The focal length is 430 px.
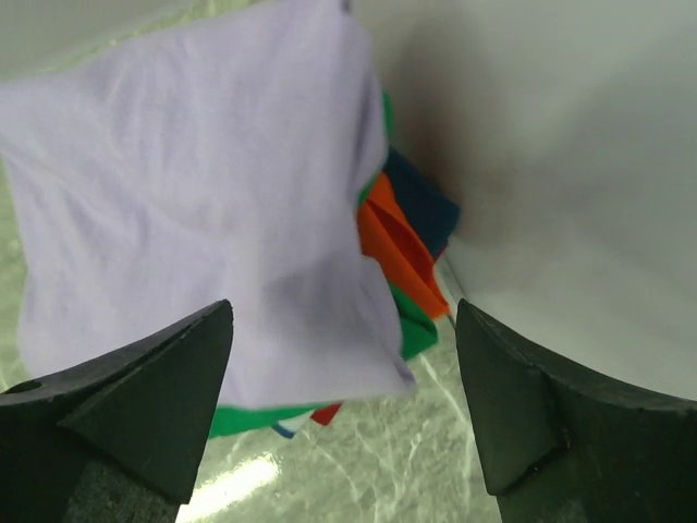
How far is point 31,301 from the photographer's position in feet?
0.813

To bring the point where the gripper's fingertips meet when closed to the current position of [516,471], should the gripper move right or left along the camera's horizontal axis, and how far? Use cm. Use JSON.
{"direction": "right", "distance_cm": 4.0}

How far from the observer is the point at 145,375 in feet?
0.295

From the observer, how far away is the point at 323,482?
0.400 meters

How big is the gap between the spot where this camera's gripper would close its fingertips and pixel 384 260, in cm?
12.2

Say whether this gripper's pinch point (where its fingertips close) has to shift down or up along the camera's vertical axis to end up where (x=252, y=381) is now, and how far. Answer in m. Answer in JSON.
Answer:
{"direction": "down", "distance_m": 0.041}

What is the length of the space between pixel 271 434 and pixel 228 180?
291mm

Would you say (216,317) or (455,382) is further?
(455,382)

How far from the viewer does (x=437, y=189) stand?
0.332m

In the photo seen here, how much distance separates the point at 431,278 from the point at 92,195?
20.5cm

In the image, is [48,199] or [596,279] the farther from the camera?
[48,199]

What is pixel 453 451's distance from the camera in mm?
410

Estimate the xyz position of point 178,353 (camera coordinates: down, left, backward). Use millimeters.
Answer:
(23, 44, -106)

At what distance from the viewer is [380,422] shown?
1.334 ft

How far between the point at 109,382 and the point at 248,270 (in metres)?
0.113

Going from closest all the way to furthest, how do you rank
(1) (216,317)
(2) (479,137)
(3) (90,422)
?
(3) (90,422), (1) (216,317), (2) (479,137)

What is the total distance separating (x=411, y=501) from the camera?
0.405 metres

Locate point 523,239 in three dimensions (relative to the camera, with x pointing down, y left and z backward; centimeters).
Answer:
(-1.2, -9.7, -25.0)

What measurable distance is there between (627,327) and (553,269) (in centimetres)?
4.7

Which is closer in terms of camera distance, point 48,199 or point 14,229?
point 48,199

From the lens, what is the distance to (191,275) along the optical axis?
20.6 cm

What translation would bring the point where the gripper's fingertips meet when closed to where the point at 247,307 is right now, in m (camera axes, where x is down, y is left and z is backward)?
(0.004, 0.045, -0.046)

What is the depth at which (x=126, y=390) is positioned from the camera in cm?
8.3

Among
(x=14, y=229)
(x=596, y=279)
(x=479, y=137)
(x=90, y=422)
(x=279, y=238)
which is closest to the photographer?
(x=90, y=422)

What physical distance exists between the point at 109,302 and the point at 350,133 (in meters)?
0.155

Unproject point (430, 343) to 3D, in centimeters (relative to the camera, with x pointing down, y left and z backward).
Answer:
(5.2, -4.5, -26.4)

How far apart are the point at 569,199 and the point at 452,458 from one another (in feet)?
1.005
